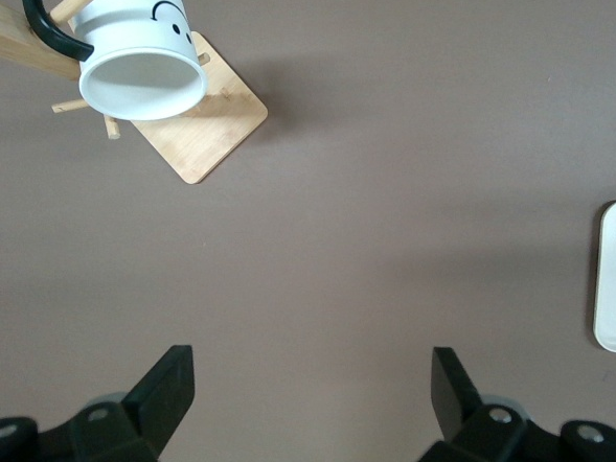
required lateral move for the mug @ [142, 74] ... left
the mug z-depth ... 0.347 meters
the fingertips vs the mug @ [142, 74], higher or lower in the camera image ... lower
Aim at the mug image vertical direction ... up
